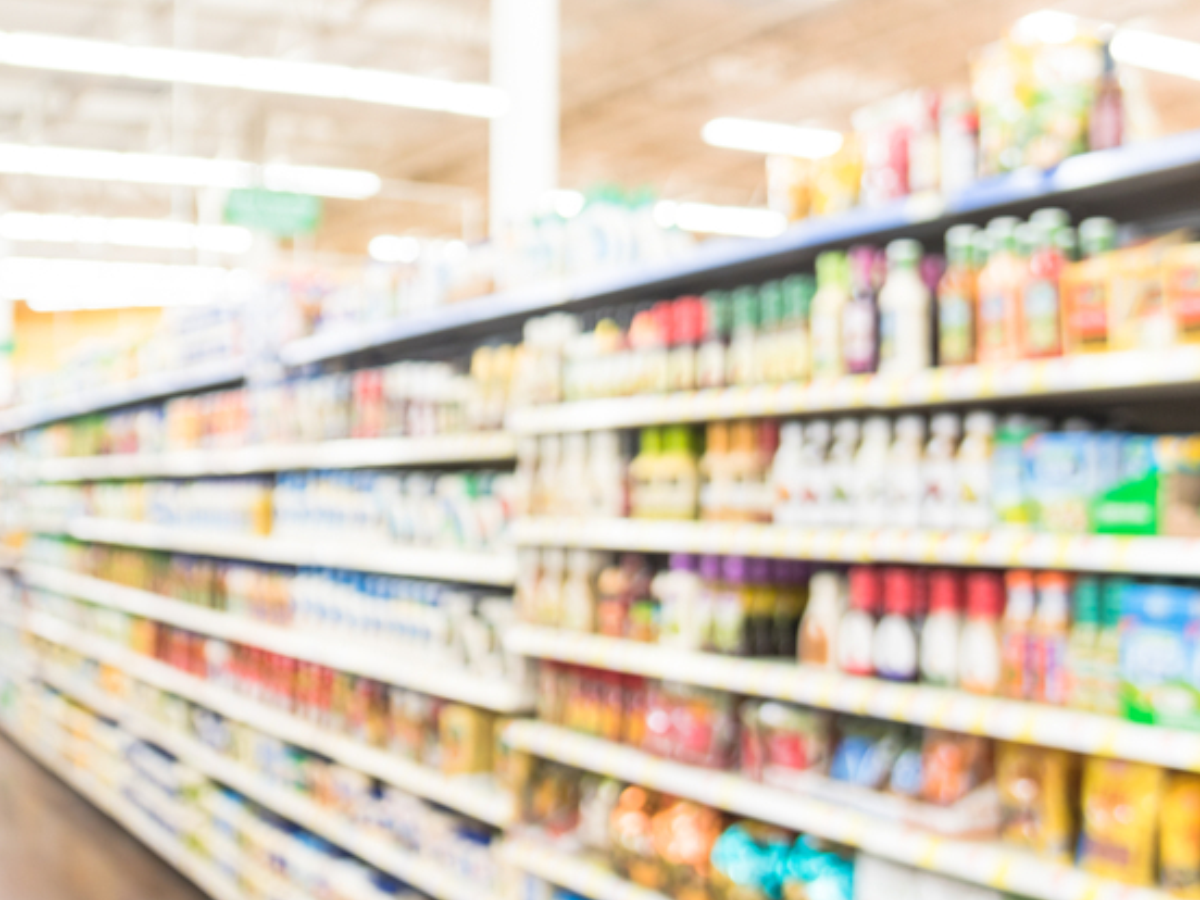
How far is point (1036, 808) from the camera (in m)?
2.229
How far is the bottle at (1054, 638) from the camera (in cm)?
215.6
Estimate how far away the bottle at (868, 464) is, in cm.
243.3
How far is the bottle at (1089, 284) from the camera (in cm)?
209.2
